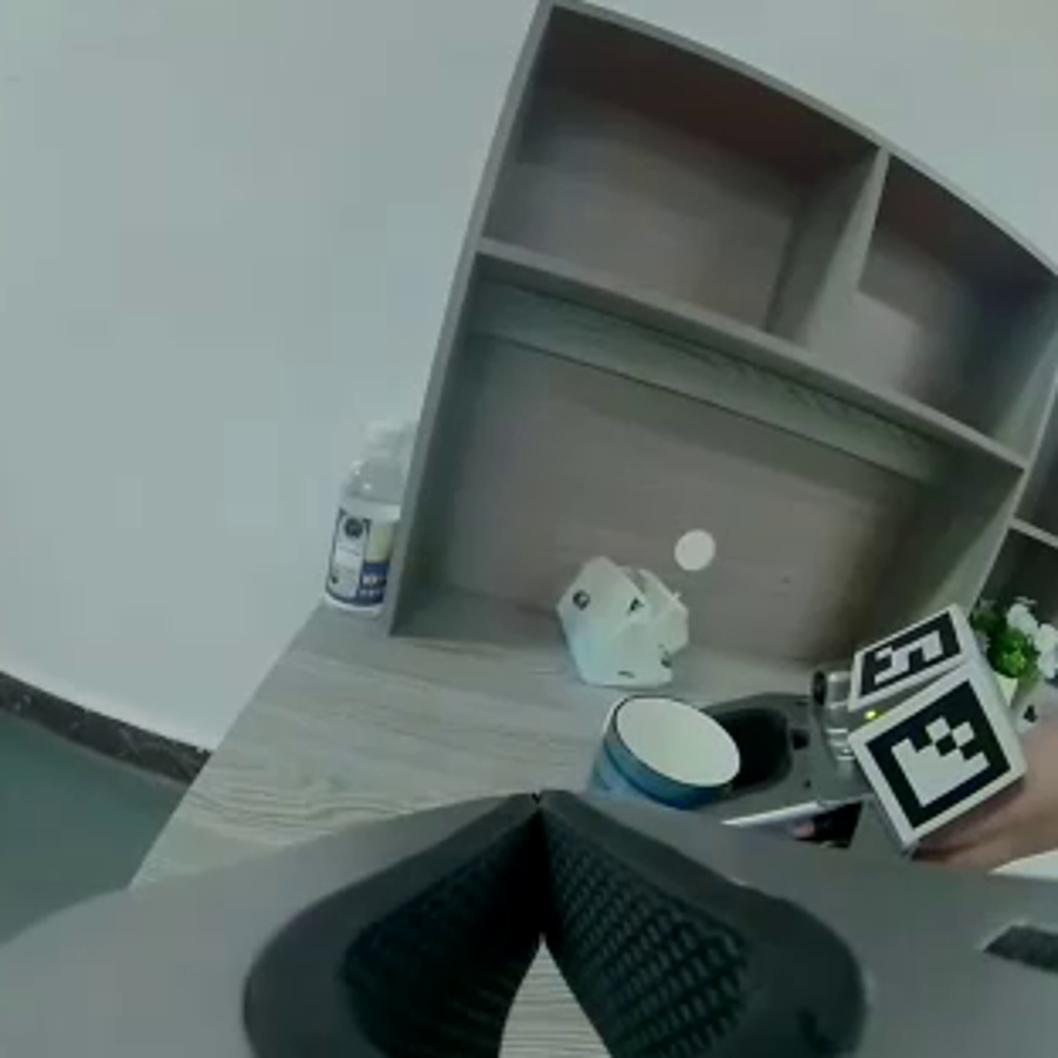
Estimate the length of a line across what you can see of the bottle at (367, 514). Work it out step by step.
Actual span ≈ 16.9 cm
Opposite edges: (352, 612), (380, 431)
Apparent span = √((380 − 352)² + (612 − 431)²) = 183 px
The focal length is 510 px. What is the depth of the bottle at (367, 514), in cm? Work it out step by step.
Depth = focal length × actual span / apparent span = 510 × 16.9 / 183 = 47.1 cm
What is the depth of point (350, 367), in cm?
51.4
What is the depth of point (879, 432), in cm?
56.7
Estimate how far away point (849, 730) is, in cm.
19.2
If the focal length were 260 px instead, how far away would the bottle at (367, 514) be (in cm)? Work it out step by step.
Depth = focal length × actual span / apparent span = 260 × 16.9 / 183 = 24.0 cm
